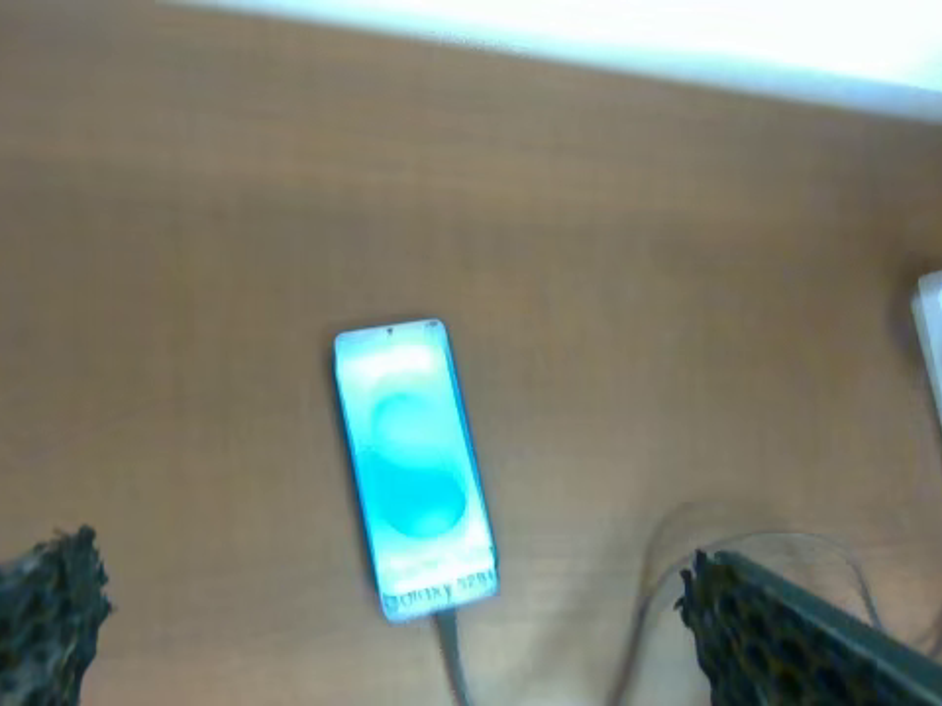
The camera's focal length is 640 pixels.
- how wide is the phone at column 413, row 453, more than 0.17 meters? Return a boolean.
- false
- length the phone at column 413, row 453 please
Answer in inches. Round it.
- Probably 7 inches.
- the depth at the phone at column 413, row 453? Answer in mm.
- 378 millimeters or so.
